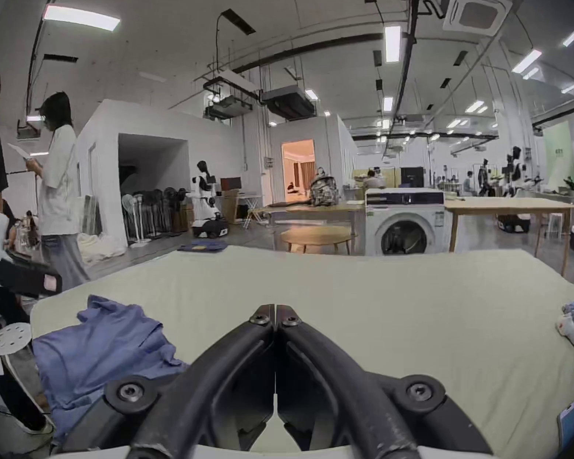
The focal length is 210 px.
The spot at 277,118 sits 651.4cm from the camera.
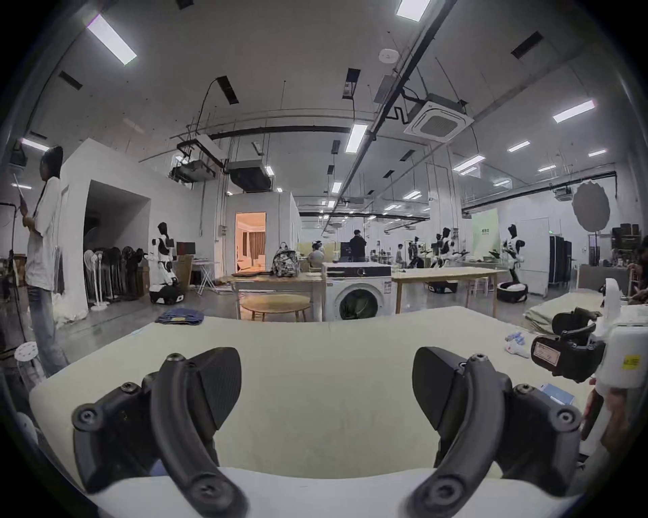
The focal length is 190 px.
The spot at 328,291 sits 158.8cm from the camera.
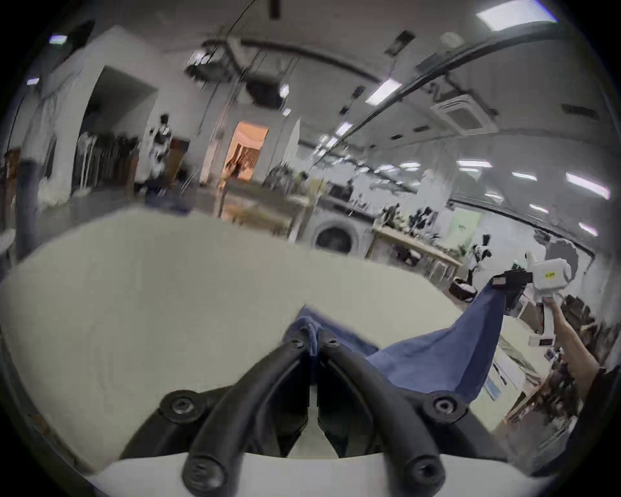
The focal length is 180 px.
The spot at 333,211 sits 156.8cm from the camera.
